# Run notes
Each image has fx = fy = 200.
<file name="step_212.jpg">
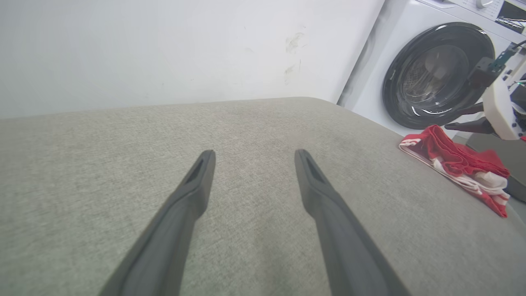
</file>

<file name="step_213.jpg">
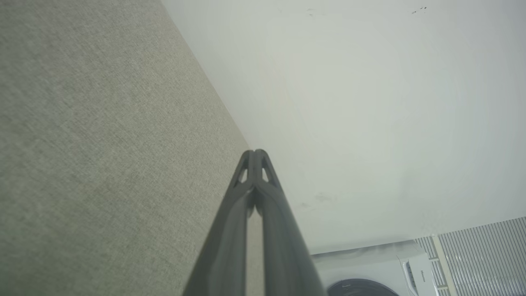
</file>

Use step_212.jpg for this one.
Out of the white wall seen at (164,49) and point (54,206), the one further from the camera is the white wall seen at (164,49).
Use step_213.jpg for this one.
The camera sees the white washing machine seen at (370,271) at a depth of 99.5 centimeters.
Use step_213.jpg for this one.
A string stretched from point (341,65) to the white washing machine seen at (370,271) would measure 102.9 centimeters.
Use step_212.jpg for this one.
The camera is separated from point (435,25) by 79.4 centimeters.
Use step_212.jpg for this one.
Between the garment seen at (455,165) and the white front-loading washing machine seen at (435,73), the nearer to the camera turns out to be the garment.
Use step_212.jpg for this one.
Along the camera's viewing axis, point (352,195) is 20.4 centimeters out.
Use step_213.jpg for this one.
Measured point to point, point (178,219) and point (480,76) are 86.5 centimeters apart.
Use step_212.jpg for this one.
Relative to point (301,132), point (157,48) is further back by 10.7 centimeters.
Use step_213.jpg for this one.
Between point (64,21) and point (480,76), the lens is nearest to point (64,21).
